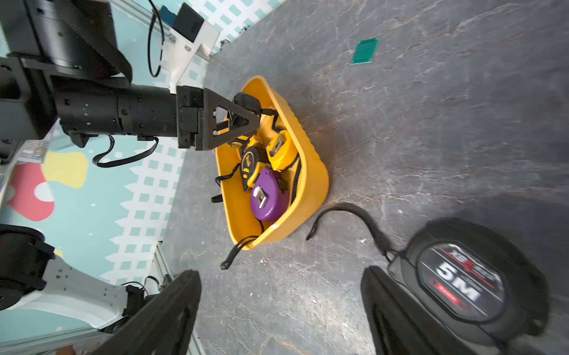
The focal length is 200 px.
Query: What is the Euclidean distance from the gripper fingertips to the green board located at x=366, y=47?
Result: 0.286 m
